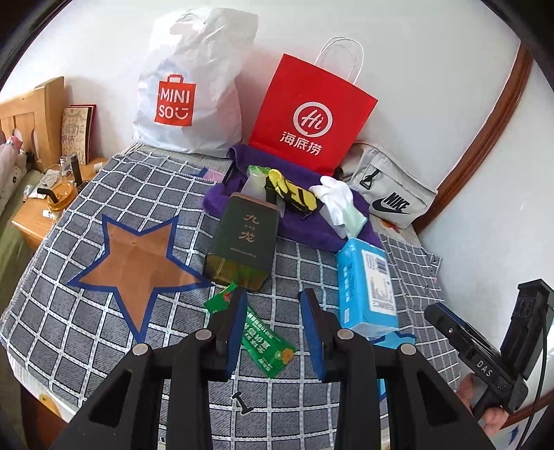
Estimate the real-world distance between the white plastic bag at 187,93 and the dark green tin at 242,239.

282 mm.

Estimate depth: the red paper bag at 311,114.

394 mm.

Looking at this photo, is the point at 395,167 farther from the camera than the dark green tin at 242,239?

Yes.

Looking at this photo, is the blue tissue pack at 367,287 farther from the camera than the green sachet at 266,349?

Yes.

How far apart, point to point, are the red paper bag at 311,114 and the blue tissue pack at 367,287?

360 mm.

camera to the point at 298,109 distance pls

388 mm.

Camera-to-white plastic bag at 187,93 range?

285 mm.

